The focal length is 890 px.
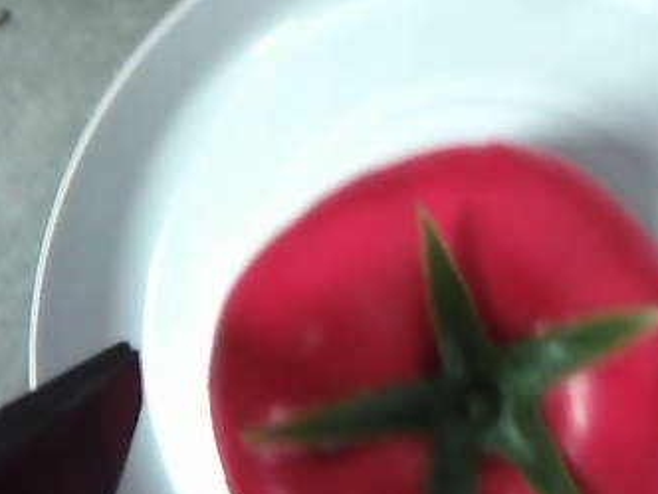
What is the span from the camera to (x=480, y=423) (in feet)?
0.42

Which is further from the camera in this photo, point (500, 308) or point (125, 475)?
point (125, 475)

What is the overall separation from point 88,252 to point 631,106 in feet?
0.41

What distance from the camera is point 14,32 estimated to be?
9.09 inches

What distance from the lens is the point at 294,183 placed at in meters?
0.20

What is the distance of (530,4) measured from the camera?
184 millimetres

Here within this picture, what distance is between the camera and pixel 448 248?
0.427ft

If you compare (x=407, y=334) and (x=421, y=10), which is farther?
(x=421, y=10)

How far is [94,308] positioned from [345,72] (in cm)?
7.7

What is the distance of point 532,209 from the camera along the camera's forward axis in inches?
5.24

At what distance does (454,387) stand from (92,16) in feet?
0.47

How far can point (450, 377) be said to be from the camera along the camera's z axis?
5.01 inches

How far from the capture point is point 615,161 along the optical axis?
179mm

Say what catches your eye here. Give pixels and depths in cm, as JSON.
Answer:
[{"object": "tomato", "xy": [464, 465], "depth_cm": 12.7}]

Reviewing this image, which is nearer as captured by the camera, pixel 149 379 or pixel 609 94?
pixel 609 94

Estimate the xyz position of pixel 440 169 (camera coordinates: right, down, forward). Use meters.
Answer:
(0.017, -0.012, 0.138)

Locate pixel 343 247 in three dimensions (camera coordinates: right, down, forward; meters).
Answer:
(0.002, 0.000, 0.138)

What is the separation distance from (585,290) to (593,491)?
28 millimetres
